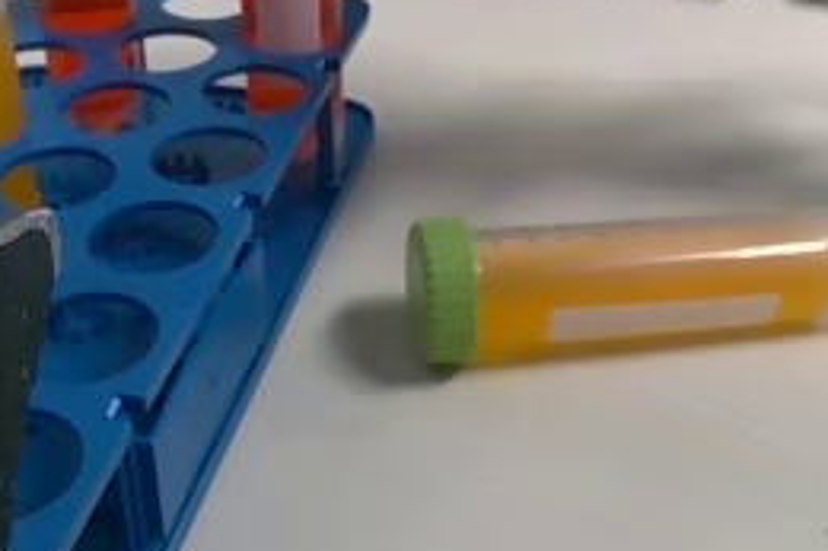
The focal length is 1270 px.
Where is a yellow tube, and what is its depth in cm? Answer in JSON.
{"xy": [498, 297], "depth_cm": 28.7}
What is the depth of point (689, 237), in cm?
29.5
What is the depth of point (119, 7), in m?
0.365
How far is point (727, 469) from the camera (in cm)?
26.5
